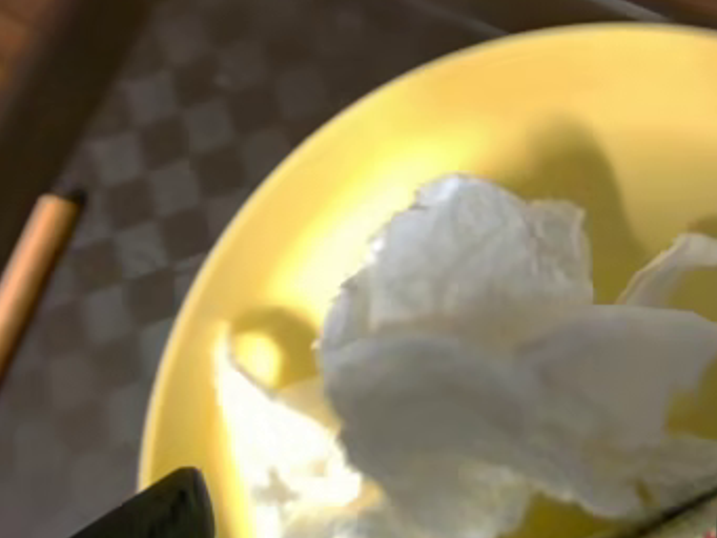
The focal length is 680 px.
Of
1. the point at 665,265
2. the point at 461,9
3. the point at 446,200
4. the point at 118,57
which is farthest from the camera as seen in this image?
the point at 118,57

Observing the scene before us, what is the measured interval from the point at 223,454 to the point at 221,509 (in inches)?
0.46

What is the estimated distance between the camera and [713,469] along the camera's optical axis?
0.123 meters

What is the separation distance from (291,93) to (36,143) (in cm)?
6.8

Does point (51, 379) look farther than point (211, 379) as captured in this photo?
Yes

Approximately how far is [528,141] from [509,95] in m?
0.010

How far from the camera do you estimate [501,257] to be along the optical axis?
0.348ft

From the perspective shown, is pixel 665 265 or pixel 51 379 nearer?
pixel 665 265

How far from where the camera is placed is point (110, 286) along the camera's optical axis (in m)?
0.175

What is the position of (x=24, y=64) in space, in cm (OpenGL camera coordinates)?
(-8.6, 5.4, -19.2)

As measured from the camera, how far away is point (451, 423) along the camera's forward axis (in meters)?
0.109

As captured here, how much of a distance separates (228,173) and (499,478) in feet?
0.327

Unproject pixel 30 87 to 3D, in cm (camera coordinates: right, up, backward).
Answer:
(-8.3, 4.7, -18.9)

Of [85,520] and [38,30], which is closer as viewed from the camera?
[85,520]

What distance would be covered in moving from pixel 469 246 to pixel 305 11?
95 mm

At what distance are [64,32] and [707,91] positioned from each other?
15.9cm

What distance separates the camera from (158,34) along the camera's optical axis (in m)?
0.182

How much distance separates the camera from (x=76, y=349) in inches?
6.88

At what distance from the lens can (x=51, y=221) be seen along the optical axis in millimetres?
179

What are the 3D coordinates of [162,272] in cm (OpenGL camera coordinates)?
(-4.6, -0.1, -17.1)

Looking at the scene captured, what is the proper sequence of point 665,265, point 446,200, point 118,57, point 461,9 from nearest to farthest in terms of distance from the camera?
point 446,200 < point 665,265 < point 461,9 < point 118,57

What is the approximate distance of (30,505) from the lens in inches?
6.79

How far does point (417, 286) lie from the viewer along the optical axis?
4.31 inches
